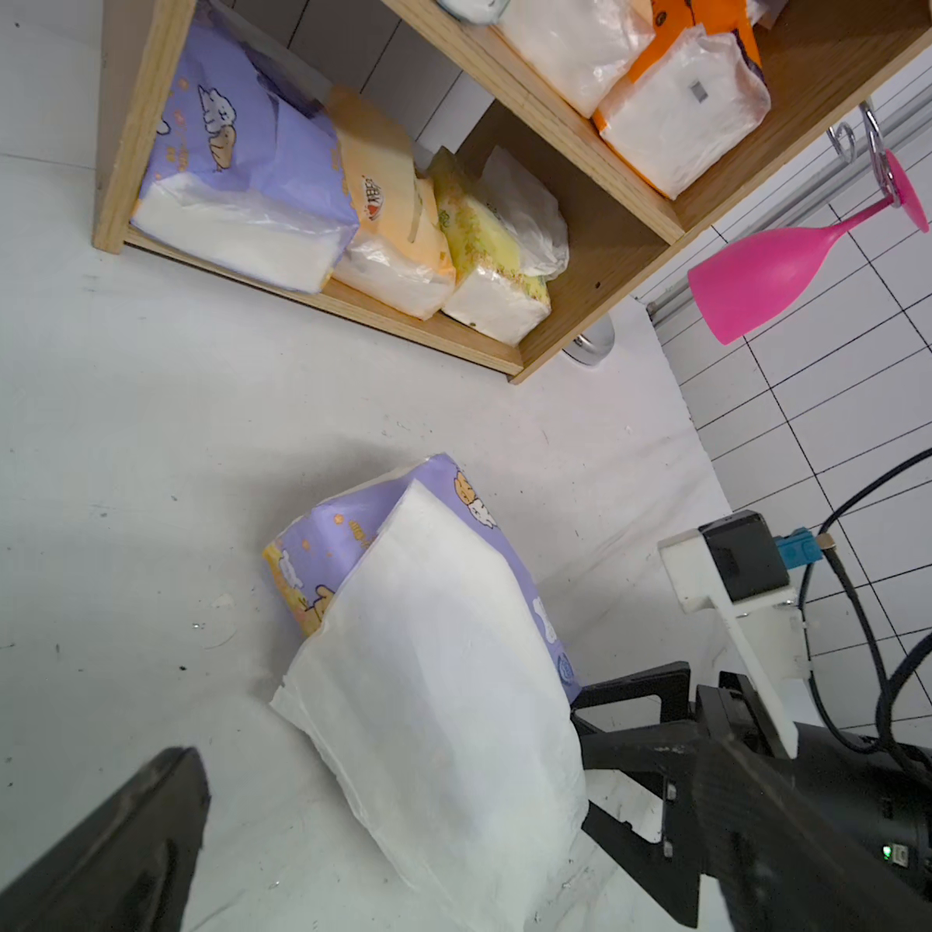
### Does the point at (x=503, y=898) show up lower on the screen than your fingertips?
yes

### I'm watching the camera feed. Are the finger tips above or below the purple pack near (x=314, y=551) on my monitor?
below

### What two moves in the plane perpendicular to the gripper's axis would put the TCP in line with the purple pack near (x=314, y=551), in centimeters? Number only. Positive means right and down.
[-4.6, 3.2]

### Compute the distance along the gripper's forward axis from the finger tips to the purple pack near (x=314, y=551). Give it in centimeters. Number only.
10.7

